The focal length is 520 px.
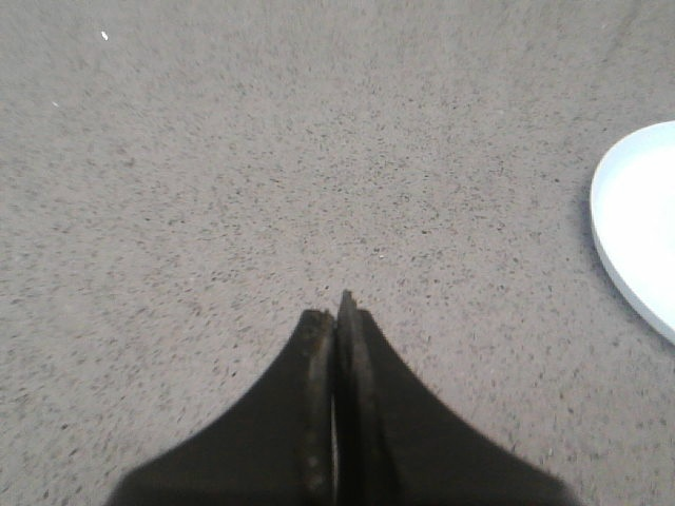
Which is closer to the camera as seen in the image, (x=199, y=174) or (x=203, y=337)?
(x=203, y=337)

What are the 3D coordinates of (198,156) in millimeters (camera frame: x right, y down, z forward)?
(-93, -49, 345)

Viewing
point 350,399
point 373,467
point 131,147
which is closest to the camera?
point 373,467

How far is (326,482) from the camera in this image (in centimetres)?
6.3

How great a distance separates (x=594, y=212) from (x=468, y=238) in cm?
6.9

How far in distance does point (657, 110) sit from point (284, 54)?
0.281 m

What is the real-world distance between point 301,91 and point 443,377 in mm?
236

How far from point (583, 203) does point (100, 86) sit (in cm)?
34.7

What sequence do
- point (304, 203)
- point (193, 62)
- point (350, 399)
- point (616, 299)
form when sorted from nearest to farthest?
point (350, 399), point (616, 299), point (304, 203), point (193, 62)

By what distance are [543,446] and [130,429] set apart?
0.607 ft

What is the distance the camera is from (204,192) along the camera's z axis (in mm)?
325

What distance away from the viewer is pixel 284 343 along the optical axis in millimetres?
261

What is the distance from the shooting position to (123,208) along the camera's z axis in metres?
0.316

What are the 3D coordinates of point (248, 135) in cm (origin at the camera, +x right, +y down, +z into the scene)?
(-6.2, -6.5, 35.7)

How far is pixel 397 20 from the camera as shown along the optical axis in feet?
1.460

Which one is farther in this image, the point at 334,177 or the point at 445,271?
the point at 334,177

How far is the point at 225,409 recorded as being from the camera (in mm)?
241

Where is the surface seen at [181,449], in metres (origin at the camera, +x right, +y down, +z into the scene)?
(-0.019, 0.027, 0.064)

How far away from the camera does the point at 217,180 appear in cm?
33.0

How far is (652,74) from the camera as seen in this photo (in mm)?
399

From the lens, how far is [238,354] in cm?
25.7

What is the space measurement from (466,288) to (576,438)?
86 millimetres

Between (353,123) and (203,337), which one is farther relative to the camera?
(353,123)
